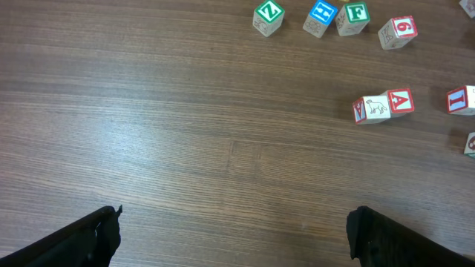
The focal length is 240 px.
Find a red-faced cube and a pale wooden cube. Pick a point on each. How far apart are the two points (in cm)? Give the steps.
Red-faced cube: at (461, 96), depth ~ 30.0 cm
Pale wooden cube: at (372, 112), depth ~ 28.9 cm
Gap in the image plane ~ 12.1 cm
Depth gap = 30.0 - 28.9 = 1.1 cm
Straight-line distance = sqrt(gap in the image plane**2 + depth gap**2) = sqrt(12.1**2 + 1.1**2) = 12.1 cm
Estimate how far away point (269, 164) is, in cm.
30.7
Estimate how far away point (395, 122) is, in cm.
31.8
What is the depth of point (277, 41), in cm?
34.1
